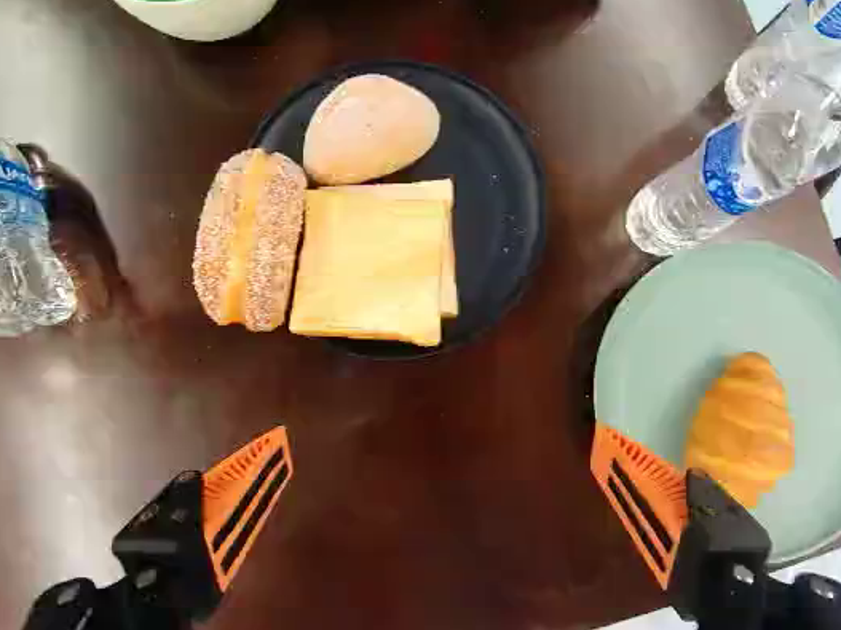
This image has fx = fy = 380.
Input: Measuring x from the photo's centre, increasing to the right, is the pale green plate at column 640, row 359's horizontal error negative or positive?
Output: positive
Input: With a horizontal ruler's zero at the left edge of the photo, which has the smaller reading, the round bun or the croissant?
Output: the round bun
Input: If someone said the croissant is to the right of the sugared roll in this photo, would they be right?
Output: yes
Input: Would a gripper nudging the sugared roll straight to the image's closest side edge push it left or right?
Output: left
